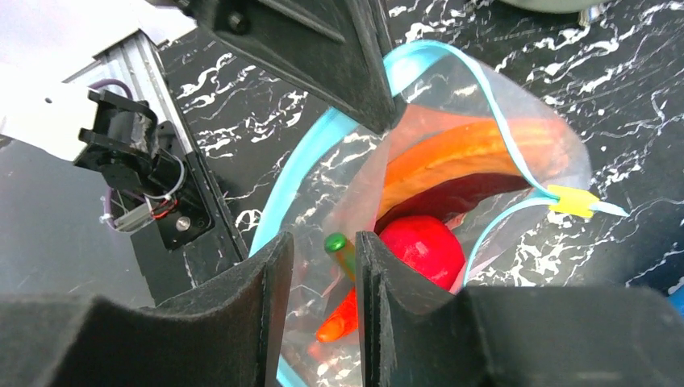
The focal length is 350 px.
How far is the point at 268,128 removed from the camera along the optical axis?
49.0cm

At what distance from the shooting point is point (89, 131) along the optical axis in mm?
336

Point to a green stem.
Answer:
(335, 243)

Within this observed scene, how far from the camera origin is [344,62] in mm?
133

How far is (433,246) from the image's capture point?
0.260m

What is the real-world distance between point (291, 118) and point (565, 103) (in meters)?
0.347

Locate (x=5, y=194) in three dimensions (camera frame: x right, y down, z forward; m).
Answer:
(-0.529, -0.004, 0.543)

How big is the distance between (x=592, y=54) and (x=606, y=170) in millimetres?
163

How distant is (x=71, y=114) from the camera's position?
0.331m

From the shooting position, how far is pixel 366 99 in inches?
5.34

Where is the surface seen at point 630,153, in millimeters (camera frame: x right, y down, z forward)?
(320, -48, 384)

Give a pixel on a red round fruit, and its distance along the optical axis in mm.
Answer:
(423, 245), 260 mm

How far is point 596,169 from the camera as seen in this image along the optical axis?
38.5 cm

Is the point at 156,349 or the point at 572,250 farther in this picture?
the point at 572,250

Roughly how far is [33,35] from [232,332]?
2.362ft

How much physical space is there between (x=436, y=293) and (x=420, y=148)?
0.149m

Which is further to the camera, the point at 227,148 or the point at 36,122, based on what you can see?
the point at 227,148

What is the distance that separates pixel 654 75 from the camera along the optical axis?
0.412 metres

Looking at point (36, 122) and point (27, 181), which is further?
point (27, 181)
